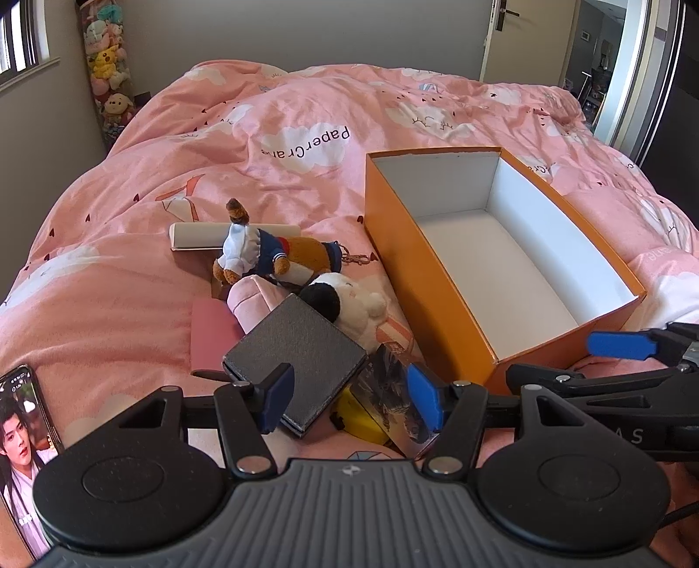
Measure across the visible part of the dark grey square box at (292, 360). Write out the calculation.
True span ≈ 6.9 cm
Opposite edges: (255, 327), (335, 398)
Span in pixels = √((335 − 255)² + (398 − 327)²) = 107 px
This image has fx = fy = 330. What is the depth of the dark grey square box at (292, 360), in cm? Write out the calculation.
Distance from the camera = focal length × true span / span in pixels = 330 × 6.9 / 107 = 21.3 cm
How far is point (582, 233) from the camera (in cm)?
31.6
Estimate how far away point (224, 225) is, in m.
0.33
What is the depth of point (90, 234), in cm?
35.4
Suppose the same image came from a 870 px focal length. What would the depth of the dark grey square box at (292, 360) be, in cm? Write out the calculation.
Distance from the camera = focal length × true span / span in pixels = 870 × 6.9 / 107 = 56.1 cm
